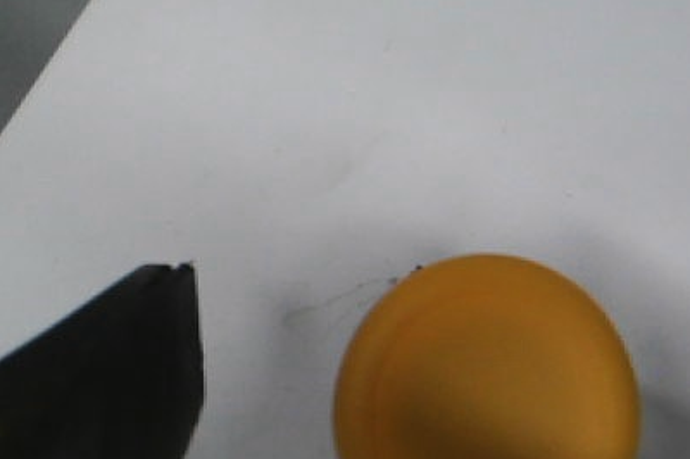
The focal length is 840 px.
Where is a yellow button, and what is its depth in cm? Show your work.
Location: (487, 392)
Edges: (335, 414), (639, 414)
Size in pixels = 639 − 335 = 304 px
True size ≈ 3.9 cm
Distance = focal length × true size / size in pixels = 840 × 3.9 / 304 = 10.8 cm
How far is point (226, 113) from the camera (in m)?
0.190
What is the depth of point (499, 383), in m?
0.106
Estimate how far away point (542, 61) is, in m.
0.197
